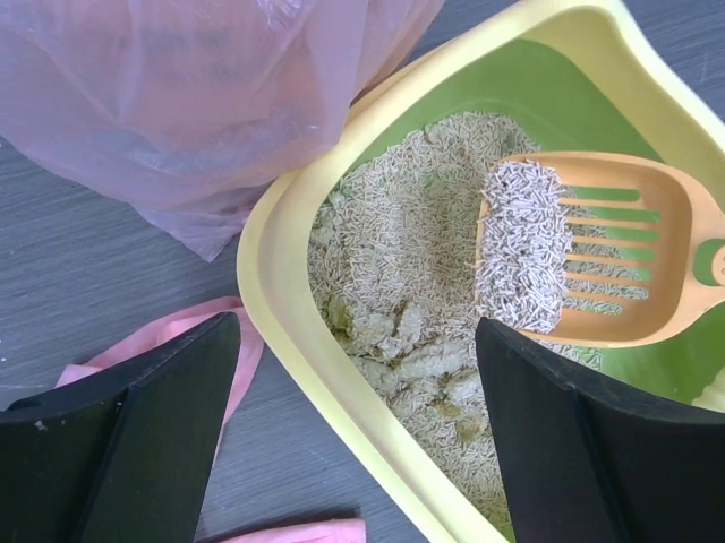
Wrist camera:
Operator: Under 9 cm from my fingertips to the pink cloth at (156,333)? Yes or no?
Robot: no
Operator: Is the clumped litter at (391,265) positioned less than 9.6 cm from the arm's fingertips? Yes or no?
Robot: no
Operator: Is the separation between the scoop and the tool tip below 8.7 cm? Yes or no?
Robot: no
